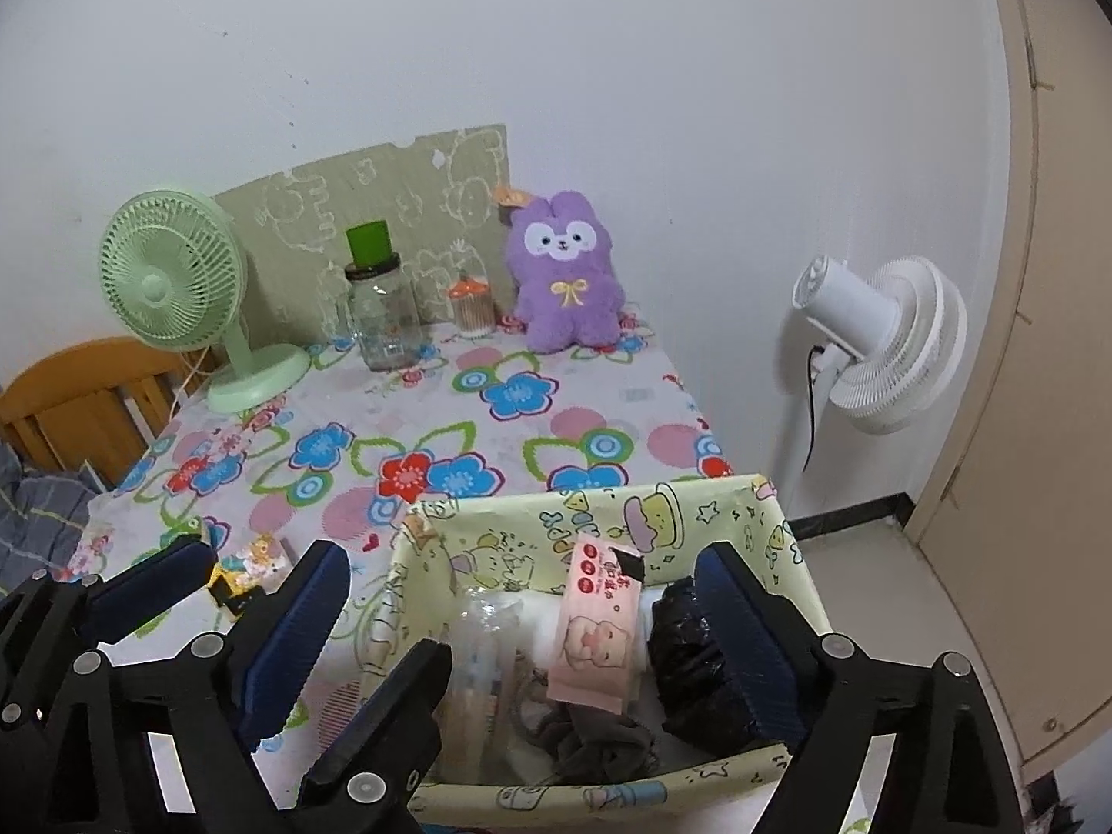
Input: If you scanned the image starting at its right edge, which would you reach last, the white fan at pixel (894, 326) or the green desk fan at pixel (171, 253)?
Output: The green desk fan.
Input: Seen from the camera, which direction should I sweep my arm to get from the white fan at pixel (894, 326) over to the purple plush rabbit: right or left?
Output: Left.
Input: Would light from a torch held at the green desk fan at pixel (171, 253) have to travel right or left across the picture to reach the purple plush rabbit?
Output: Right.
